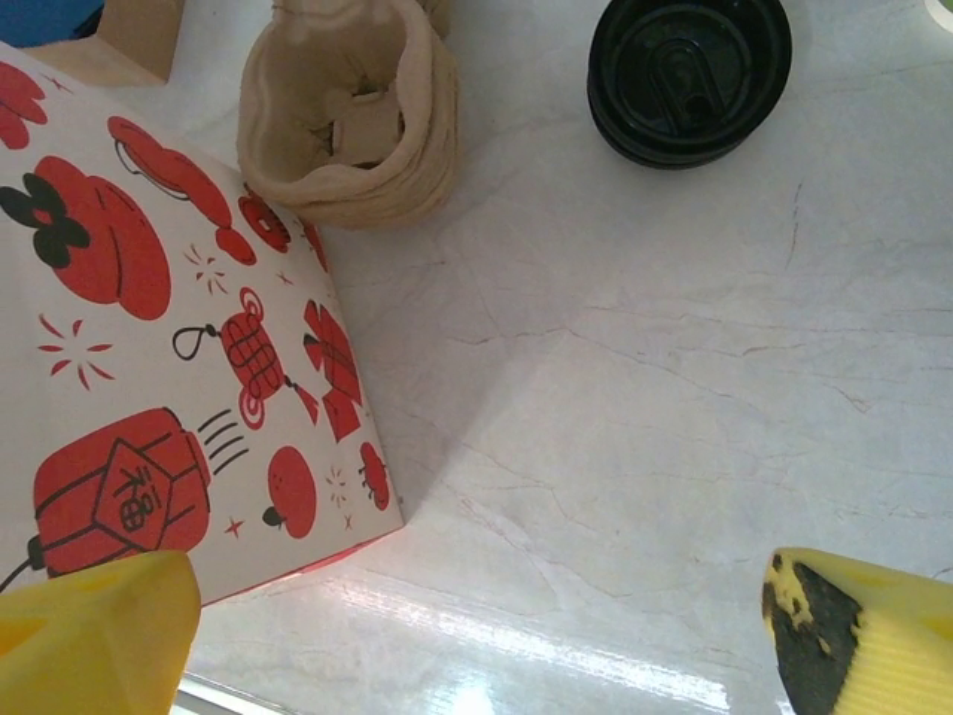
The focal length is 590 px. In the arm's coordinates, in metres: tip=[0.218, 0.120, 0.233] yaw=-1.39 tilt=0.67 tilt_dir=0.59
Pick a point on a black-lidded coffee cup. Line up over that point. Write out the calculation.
Black-lidded coffee cup: at (690, 76)
Going straight down, the gripper lands at: (607, 487)
Offset right in the image ≈ 0.052 m
Offset up in the image ≈ 0.201 m
Image right, in the arm's axes = (cos(yaw), sin(yaw)) = (cos(-1.39), sin(-1.39)) = (0.180, -0.984)
Image up, in the arm's axes = (-sin(yaw), cos(yaw)) = (0.984, 0.180)
Move = offset right × image right + offset up × image up = 0.052 × (0.180, -0.984) + 0.201 × (0.984, 0.180) = (0.207, -0.015) m
Goal = tip + move = (0.218, 0.120) + (0.207, -0.015) = (0.425, 0.105) m
Distance to move = √(0.207² + (-0.015)²) = 0.208 m
Already lined up (within 0.02 m)? 0.208 ≥ 0.02, so no
